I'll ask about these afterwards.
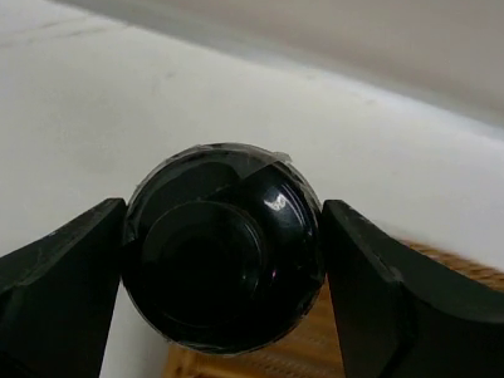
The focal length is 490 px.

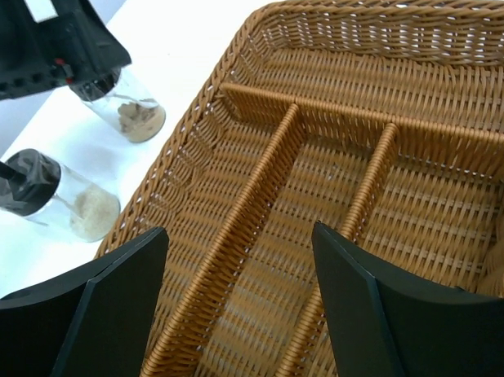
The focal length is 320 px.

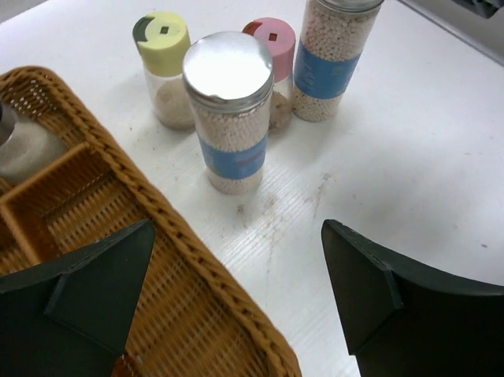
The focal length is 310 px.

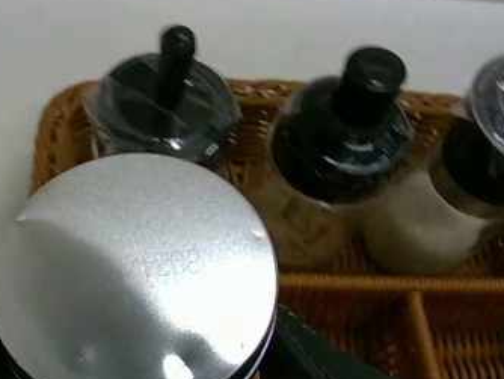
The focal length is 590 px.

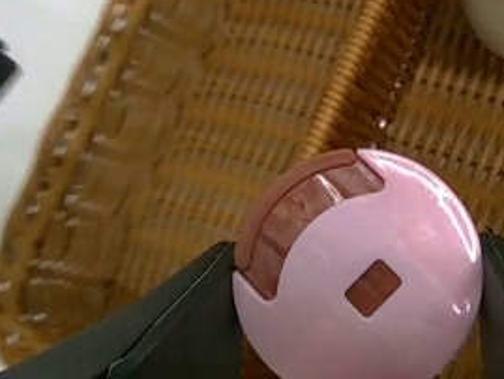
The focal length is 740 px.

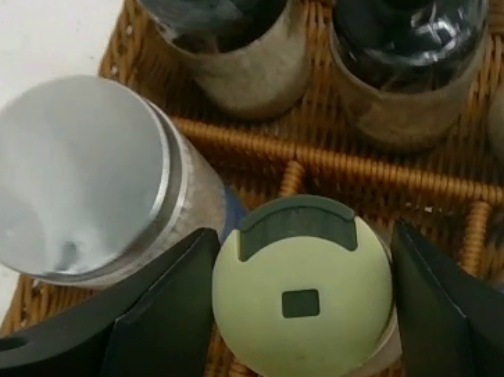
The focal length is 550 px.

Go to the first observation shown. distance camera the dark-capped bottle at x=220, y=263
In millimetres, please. I'd say 129 mm.
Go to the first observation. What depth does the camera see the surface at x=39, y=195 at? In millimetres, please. Roughly 410 mm.
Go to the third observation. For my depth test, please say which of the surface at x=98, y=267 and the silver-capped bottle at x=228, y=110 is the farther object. The silver-capped bottle at x=228, y=110 is farther.
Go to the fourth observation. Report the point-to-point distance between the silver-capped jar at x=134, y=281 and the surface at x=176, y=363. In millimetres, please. Looks like 18 mm.
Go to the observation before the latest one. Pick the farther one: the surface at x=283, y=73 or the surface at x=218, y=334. My answer is the surface at x=283, y=73.
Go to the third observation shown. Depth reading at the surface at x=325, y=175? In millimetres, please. It's about 327 mm away.
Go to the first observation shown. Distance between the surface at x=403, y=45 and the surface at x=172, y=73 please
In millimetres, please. Straight line: 236 mm.
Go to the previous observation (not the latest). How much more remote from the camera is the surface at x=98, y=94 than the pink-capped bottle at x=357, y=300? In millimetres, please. by 162 mm
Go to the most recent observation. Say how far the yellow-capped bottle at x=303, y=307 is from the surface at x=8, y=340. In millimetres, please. About 66 mm, straight-line.
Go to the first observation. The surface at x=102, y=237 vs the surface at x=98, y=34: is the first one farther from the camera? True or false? False.
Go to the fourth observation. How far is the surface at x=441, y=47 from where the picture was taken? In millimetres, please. The camera is 513 mm from the surface at x=441, y=47.
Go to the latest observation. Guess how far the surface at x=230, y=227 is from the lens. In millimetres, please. Close to 215 mm.
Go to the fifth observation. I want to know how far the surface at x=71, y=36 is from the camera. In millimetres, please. I'd say 382 mm.
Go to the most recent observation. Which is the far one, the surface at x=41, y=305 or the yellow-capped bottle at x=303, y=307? the surface at x=41, y=305
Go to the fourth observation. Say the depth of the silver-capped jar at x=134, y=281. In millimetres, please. Maybe 111 mm.
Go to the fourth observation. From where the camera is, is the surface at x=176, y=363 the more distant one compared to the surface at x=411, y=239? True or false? False.
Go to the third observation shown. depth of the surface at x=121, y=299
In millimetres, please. I'd say 113 mm.
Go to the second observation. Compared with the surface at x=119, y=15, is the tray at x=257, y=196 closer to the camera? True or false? True.
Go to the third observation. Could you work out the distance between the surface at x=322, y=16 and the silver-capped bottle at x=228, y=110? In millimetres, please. 120 mm
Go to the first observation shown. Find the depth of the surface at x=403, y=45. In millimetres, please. Maybe 496 mm.
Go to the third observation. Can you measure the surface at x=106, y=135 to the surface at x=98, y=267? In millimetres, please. I'd say 204 mm.
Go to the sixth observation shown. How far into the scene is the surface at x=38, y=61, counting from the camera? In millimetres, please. I'd say 357 mm.
